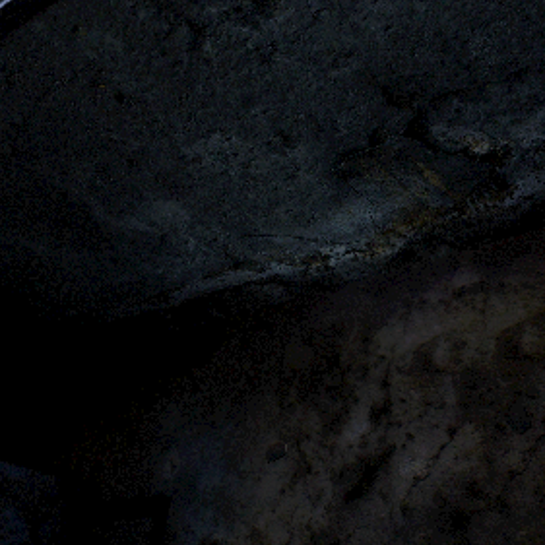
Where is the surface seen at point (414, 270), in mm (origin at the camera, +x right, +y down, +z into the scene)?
(1018, -20, 4266)

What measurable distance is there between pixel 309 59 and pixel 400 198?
1.13m

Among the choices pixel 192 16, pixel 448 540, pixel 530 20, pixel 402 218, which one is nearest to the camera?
pixel 530 20

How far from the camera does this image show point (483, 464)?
10.7 ft

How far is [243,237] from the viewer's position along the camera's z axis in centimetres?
432

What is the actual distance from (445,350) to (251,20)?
7.30 feet

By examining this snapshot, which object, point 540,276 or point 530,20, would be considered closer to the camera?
point 530,20

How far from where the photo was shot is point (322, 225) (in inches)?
160

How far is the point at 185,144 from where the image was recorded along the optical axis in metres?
3.63

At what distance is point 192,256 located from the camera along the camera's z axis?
4626mm

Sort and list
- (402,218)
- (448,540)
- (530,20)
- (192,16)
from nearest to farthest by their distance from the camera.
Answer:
(530,20) → (192,16) → (448,540) → (402,218)

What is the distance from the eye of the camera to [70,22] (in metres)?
3.05

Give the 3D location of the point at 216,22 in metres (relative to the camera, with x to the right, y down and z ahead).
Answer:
(-0.24, -1.16, 2.89)

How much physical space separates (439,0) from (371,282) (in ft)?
7.51

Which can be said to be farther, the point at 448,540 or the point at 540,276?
the point at 540,276

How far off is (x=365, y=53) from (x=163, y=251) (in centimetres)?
228

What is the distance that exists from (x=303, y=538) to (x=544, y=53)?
303 cm

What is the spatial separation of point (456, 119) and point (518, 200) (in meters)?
0.78

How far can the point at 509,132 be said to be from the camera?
10.2ft

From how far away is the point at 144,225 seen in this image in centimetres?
438

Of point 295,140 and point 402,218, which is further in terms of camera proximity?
point 402,218

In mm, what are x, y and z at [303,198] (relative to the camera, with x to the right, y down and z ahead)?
(220, -467, 3867)

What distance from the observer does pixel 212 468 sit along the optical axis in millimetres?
4595
